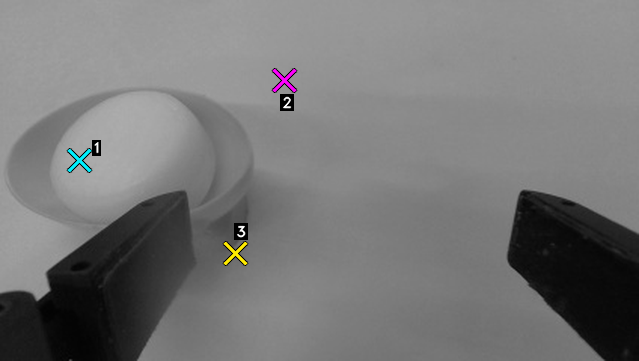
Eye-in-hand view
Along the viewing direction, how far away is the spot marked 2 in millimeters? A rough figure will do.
Approximately 232 millimeters

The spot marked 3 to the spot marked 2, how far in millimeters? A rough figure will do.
Approximately 125 millimeters

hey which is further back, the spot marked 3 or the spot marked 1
The spot marked 3

